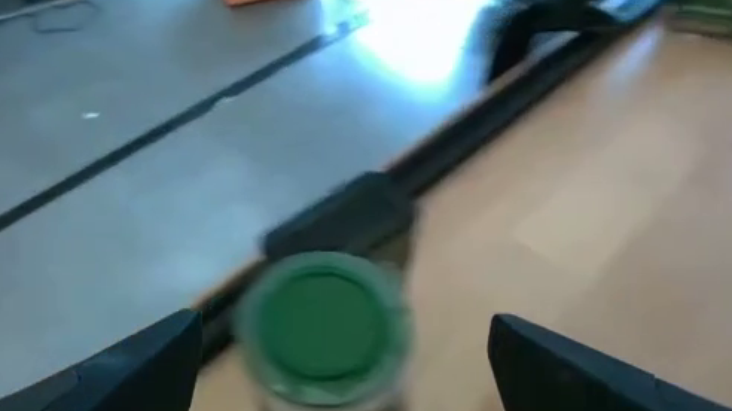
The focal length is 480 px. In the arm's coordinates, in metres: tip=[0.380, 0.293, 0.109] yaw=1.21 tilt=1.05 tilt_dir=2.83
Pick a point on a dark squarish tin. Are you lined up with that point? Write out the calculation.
Dark squarish tin: pixel (335, 224)
Going straight down, the gripper lands at: (347, 358)
Gap right in the picture ~ 0.000 m
Gap up in the picture ~ 0.066 m
Picture right, in the arm's axes = (cos(yaw), sin(yaw)) = (cos(1.21), sin(1.21)) = (0.353, 0.936)
Picture up, in the arm's axes = (-sin(yaw), cos(yaw)) = (-0.936, 0.353)
Move = gap right * picture right + gap up * picture up = 0.000 * (0.353, 0.936) + 0.066 * (-0.936, 0.353) = (-0.062, 0.023) m
New position = tip + move = (0.380, 0.293) + (-0.062, 0.023) = (0.318, 0.316) m
Distance to move = sqrt((-0.062)**2 + 0.023**2) = 0.066 m
Lined up (within 0.02 m)? 0.066 >= 0.02, so no
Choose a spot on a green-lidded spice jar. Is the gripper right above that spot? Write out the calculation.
Green-lidded spice jar: pixel (320, 350)
Going straight down, the gripper lands at: (347, 358)
Gap right in the picture ~ -0.006 m
Gap up in the picture ~ 0.003 m
Picture right, in the arm's axes = (cos(yaw), sin(yaw)) = (cos(1.21), sin(1.21)) = (0.353, 0.936)
Picture up, in the arm's axes = (-sin(yaw), cos(yaw)) = (-0.936, 0.353)
Move = gap right * picture right + gap up * picture up = -0.006 * (0.353, 0.936) + 0.003 * (-0.936, 0.353) = (-0.005, -0.005) m
New position = tip + move = (0.380, 0.293) + (-0.005, -0.005) = (0.375, 0.288) m
Distance to move = sqrt((-0.005)**2 + (-0.005)**2) = 0.007 m
Lined up (within 0.02 m)? 0.007 < 0.02, so yes
